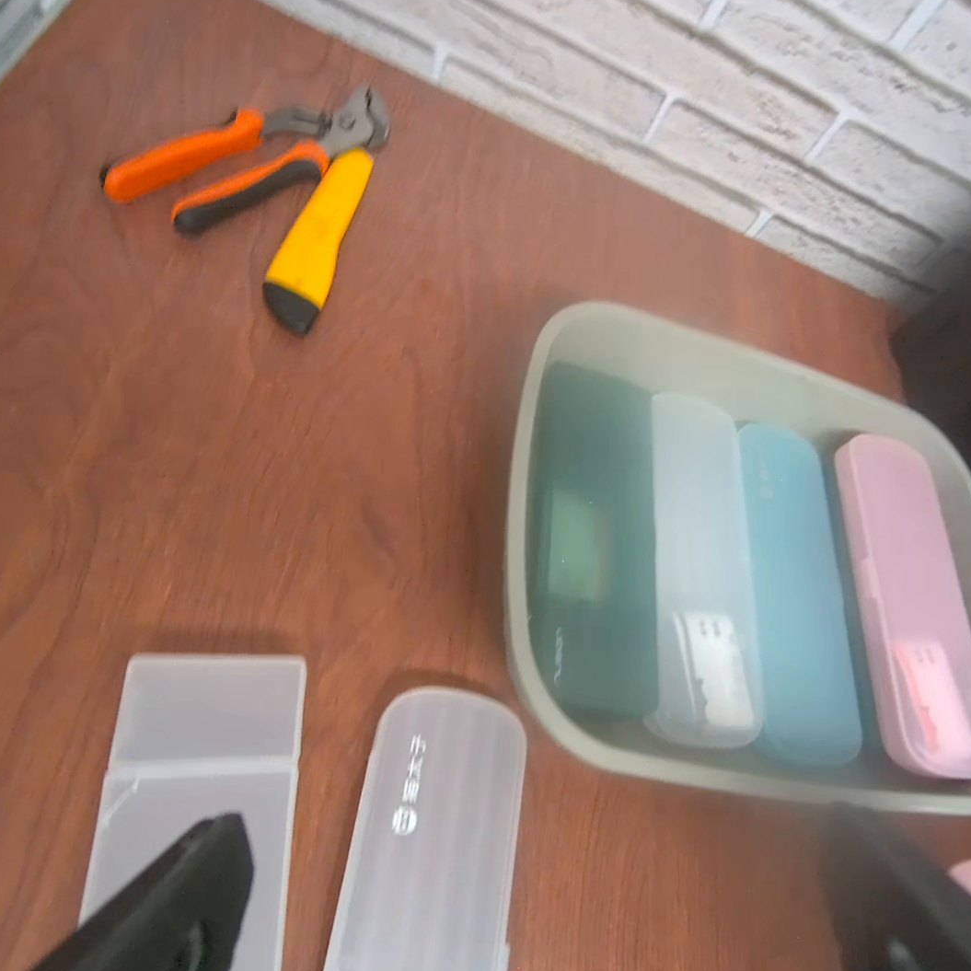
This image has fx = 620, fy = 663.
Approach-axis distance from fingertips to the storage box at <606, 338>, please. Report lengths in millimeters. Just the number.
335
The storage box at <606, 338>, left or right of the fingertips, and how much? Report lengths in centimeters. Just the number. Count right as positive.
+4.1
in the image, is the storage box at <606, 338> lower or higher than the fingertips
higher
